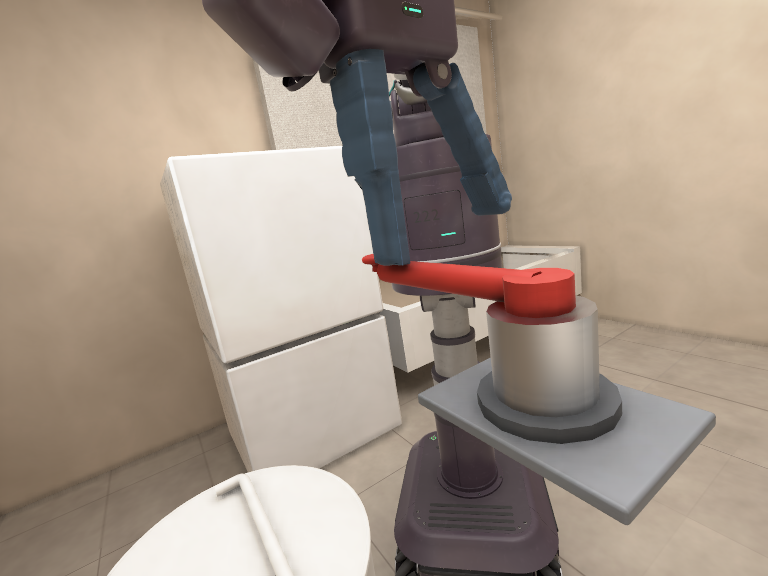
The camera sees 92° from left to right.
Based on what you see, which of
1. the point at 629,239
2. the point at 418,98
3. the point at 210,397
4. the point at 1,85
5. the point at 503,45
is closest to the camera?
the point at 418,98

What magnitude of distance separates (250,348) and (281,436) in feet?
1.246

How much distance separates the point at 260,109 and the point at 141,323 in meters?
1.236

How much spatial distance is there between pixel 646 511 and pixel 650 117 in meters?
2.034

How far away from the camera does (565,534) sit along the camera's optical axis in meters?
1.106

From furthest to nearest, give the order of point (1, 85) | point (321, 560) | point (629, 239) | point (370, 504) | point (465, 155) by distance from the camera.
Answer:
point (629, 239) → point (1, 85) → point (370, 504) → point (321, 560) → point (465, 155)

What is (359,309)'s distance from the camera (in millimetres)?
1567

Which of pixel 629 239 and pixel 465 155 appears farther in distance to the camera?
pixel 629 239

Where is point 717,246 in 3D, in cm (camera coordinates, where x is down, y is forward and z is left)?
(-22.3, 200.0, -179.2)

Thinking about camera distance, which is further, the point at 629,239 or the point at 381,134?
the point at 629,239

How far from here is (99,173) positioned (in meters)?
1.634

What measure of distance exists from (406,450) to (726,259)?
1.964m

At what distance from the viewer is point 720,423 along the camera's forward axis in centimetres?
145.1

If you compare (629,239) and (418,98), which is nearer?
(418,98)

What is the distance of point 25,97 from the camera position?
1.484m

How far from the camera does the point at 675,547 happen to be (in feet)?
3.345

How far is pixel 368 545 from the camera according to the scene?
65.1 centimetres

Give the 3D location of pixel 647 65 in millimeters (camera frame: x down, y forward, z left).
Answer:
(-1228, 2055, -1455)

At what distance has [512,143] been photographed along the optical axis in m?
2.871

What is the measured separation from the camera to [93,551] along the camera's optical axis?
1.318 metres

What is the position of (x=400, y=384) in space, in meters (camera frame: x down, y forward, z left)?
(0.559, 2.156, -0.096)

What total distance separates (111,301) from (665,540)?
2.238 metres

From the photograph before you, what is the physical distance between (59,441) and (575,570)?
2.070m
